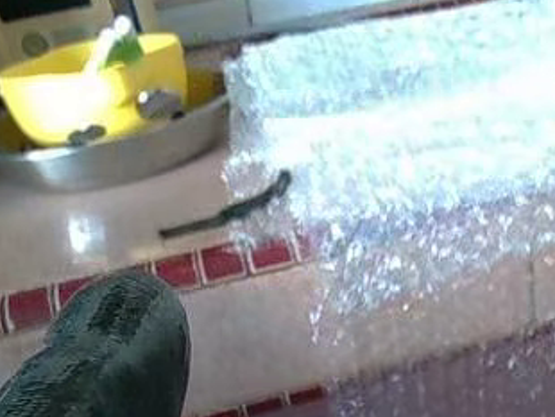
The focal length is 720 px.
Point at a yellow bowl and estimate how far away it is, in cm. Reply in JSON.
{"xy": [52, 101], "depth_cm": 39.3}
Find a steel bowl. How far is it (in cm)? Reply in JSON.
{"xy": [104, 163], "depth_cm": 38.7}
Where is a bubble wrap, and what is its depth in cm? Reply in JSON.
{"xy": [537, 133], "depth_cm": 32.8}
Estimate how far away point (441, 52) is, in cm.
40.6
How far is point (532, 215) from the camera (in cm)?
30.7
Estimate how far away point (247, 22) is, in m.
0.801
